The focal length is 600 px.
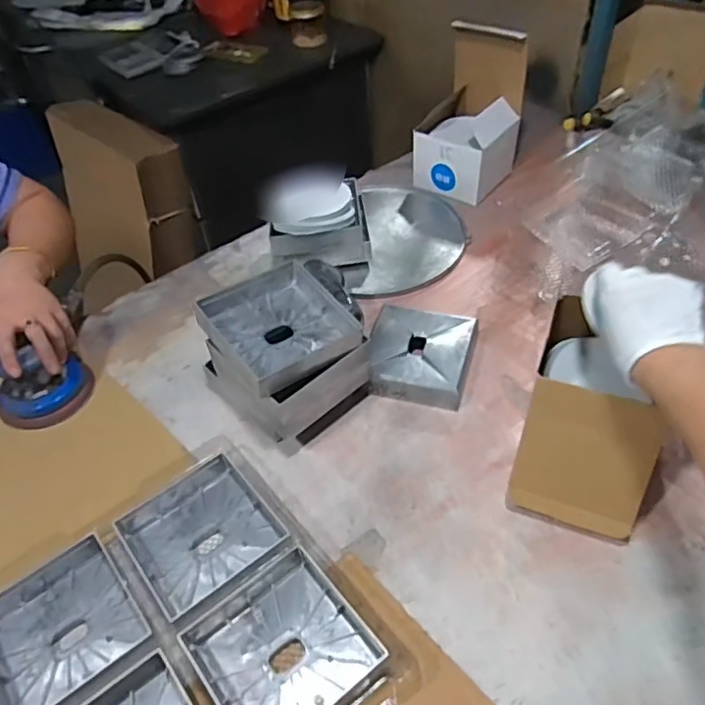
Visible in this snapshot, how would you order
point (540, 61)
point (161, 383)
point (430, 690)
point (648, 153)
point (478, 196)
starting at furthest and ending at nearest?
point (540, 61) → point (478, 196) → point (648, 153) → point (161, 383) → point (430, 690)

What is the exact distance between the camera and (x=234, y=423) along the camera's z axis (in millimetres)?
736

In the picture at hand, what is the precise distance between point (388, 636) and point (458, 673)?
0.224ft

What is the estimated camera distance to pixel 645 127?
3.094 ft

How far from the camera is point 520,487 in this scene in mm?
611

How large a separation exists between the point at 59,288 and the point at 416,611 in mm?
644

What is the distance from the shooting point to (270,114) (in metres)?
1.560

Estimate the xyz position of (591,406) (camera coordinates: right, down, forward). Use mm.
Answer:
(232, 53, 570)

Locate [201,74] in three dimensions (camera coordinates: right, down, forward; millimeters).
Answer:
(-367, -674, 1518)

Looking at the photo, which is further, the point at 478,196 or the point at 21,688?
the point at 478,196

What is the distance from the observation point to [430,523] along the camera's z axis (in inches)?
24.48

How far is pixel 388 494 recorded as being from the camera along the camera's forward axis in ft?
2.120

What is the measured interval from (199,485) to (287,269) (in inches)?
10.86

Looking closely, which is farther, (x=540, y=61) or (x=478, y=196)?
(x=540, y=61)

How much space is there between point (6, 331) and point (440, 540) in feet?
1.842

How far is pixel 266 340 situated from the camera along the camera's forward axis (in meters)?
0.665

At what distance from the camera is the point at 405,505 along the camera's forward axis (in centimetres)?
63.8

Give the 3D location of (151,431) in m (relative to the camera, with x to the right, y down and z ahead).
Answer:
(-0.249, 0.100, 0.741)

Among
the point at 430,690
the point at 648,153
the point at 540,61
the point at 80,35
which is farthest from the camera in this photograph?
the point at 80,35

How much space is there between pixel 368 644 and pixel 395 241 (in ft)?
2.065

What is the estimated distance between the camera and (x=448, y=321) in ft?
2.566

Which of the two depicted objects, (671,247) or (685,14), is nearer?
(671,247)

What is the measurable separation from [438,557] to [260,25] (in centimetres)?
163.1
